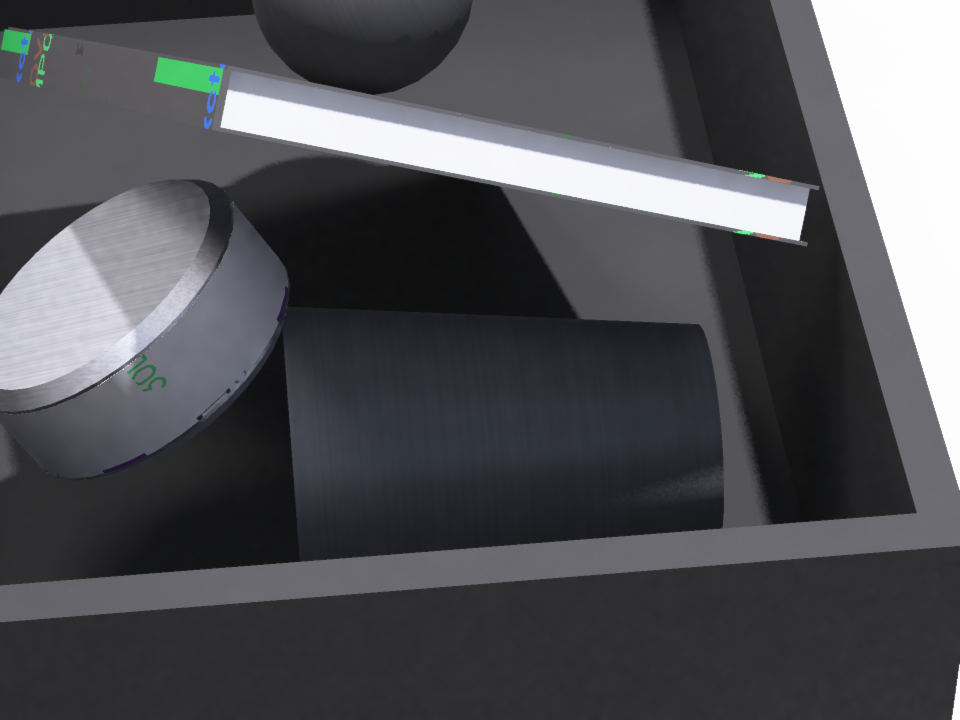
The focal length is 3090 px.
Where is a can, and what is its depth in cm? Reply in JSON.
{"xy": [136, 329], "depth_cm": 78.4}
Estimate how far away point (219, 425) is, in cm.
91.4
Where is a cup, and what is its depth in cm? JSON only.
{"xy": [496, 430], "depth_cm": 80.3}
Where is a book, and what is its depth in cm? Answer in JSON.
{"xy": [408, 135], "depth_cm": 74.4}
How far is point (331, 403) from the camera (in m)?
0.799
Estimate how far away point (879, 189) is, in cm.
99.6
